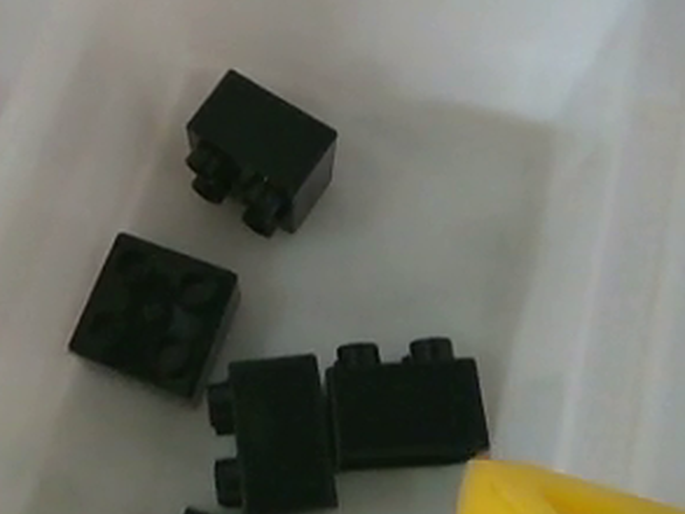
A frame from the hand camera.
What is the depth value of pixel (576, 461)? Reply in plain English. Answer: The estimated depth of pixel (576, 461) from the camera is 15.5 cm.
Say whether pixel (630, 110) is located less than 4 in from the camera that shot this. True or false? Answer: false
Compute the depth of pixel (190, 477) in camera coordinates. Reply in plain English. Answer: In camera coordinates, pixel (190, 477) has a depth of 22.4 cm.
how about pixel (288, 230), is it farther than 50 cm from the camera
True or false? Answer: false
